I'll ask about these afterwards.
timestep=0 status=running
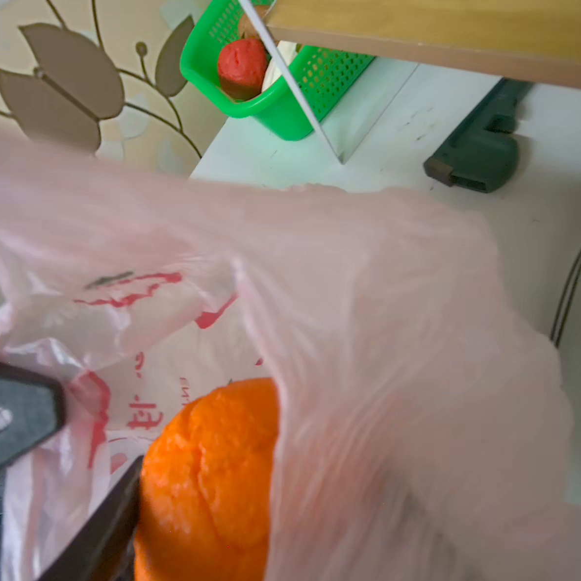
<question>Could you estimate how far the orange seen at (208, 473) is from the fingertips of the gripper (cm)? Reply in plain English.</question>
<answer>The gap between the jaw tips and the orange seen at (208, 473) is about 2.4 centimeters.</answer>
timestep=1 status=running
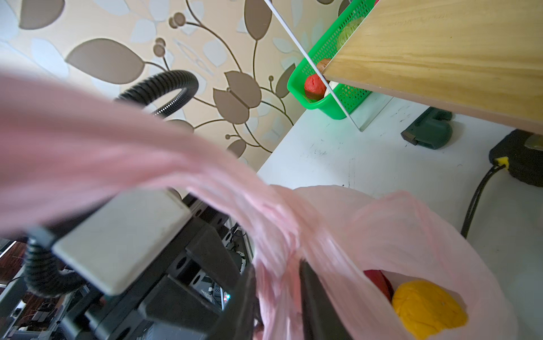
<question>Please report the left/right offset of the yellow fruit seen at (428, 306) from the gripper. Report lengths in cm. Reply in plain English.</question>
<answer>The side offset from the fingertips to the yellow fruit seen at (428, 306) works out to 14.4 centimeters right.</answer>
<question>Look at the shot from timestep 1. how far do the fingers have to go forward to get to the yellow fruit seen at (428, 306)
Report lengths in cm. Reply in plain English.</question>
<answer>In the gripper's forward direction, the gap from the tips to the yellow fruit seen at (428, 306) measures 4.2 centimeters.</answer>
